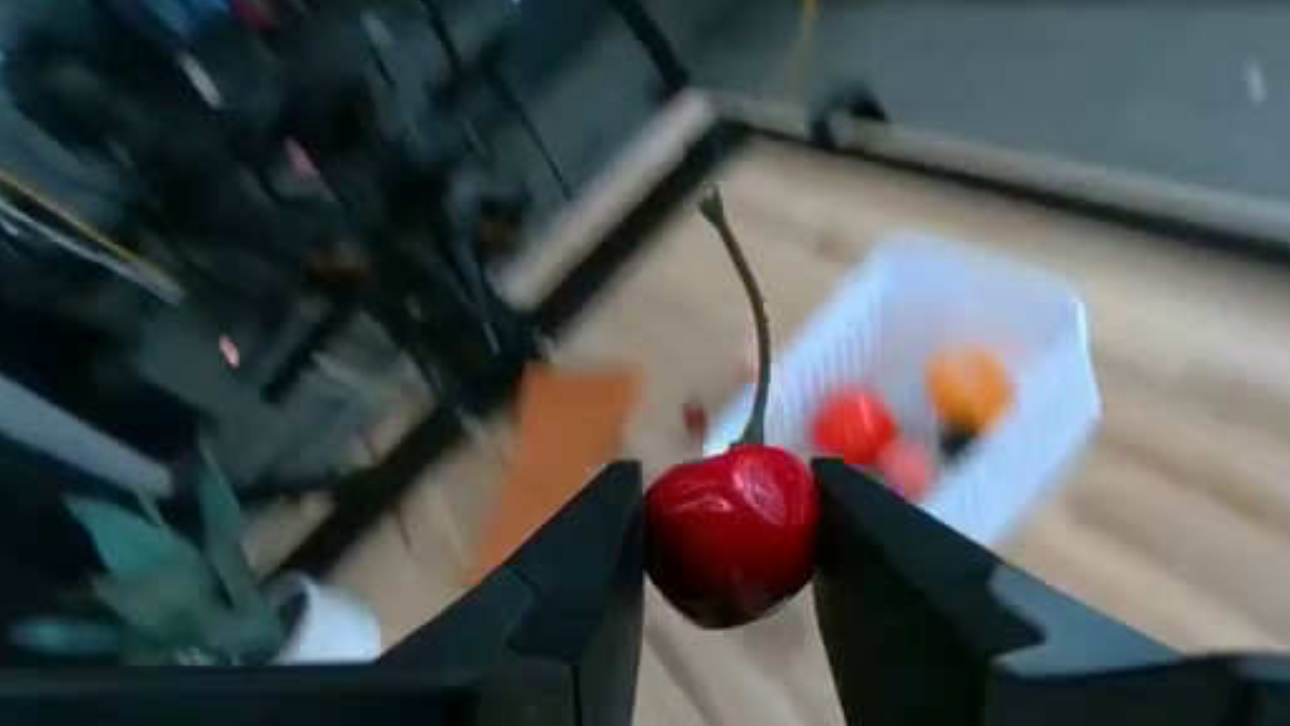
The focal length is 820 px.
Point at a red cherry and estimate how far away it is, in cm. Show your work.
Position in the image: (852, 429)
Opposite edges: (823, 409), (890, 443)
Size in the image = √((890 - 823)² + (443 - 409)²) = 75 px
Physical size ≈ 4.5 cm
Depth = focal length · physical size / size in the image = 820 · 4.5 / 75 = 49.2 cm
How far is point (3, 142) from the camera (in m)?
3.011
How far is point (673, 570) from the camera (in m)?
0.094
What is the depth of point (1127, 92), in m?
1.843
